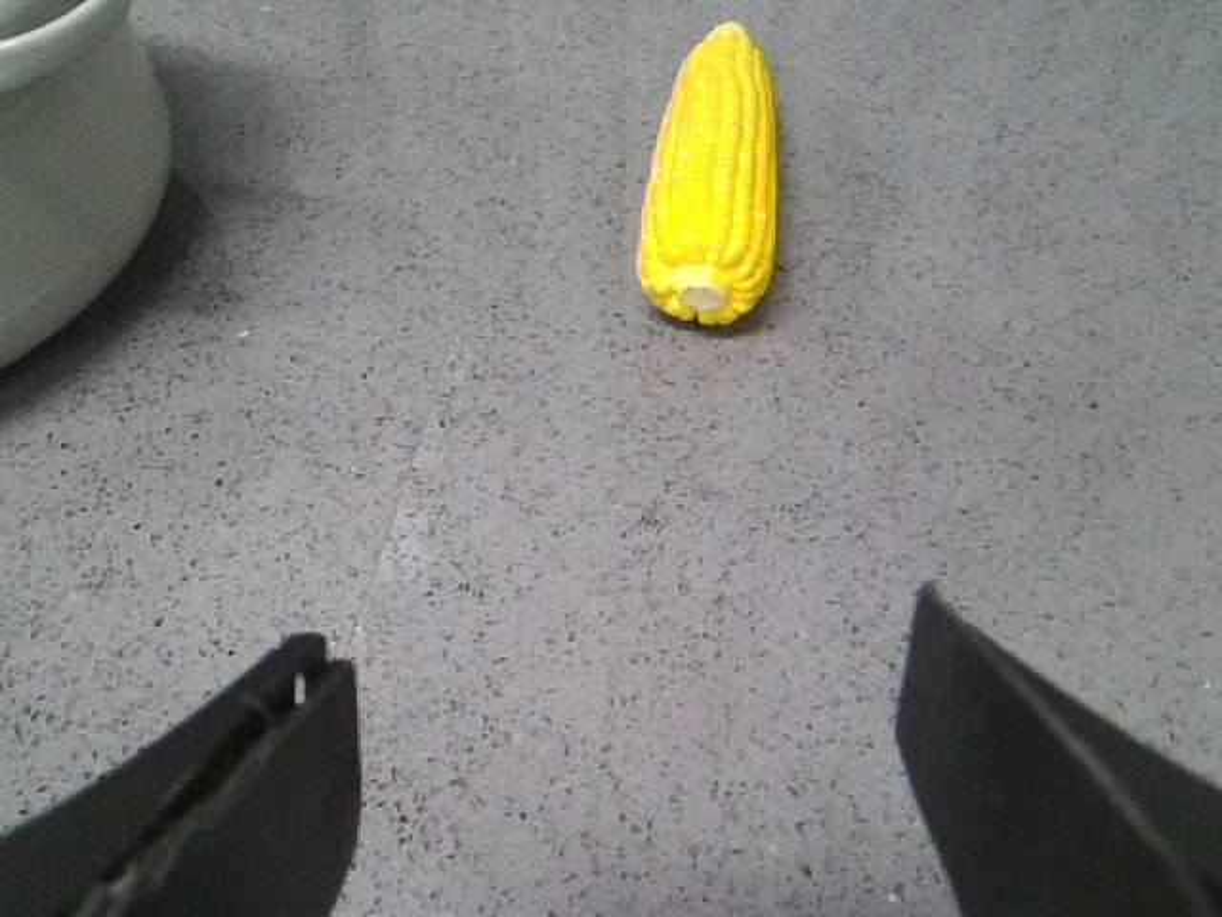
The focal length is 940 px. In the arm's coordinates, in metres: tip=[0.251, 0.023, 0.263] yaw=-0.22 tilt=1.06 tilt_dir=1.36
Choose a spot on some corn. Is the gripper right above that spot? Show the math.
Corn: pixel (707, 256)
Where the gripper would land: below the image
Gap right in the image ≈ 0.031 m
Gap up in the image ≈ 0.215 m
Image right, in the arm's axes = (cos(yaw), sin(yaw)) = (cos(-0.22), sin(-0.22)) = (0.976, -0.218)
Image up, in the arm's axes = (-sin(yaw), cos(yaw)) = (0.218, 0.976)
Move = gap right × image right + gap up × image up = 0.031 × (0.976, -0.218) + 0.215 × (0.218, 0.976) = (0.077, 0.203) m
Target = tip + move = (0.251, 0.023) + (0.077, 0.203) = (0.328, 0.226) m
Distance to move = √(0.077² + 0.203²) = 0.217 m
Lined up (within 0.02 m)? 0.217 ≥ 0.02, so no
